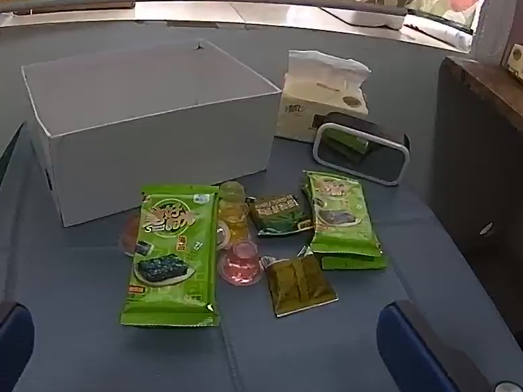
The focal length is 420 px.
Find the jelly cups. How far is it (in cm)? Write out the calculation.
Pixel: (239, 259)
Opposite edges: (234, 244), (245, 286)
Apparent span = √((245 - 234)² + (286 - 244)²) = 43 px
Physical span ≈ 4.5 cm
Depth = focal length × physical span / apparent span = 420 × 4.5 / 43 = 44.0 cm
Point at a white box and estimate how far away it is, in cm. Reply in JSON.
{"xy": [148, 148], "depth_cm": 45.2}
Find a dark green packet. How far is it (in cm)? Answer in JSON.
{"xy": [278, 215], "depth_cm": 48.0}
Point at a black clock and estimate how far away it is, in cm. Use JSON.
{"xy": [361, 148], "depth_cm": 56.0}
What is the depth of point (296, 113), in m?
0.617
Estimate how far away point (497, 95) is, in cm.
65.2
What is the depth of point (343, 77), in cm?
60.4
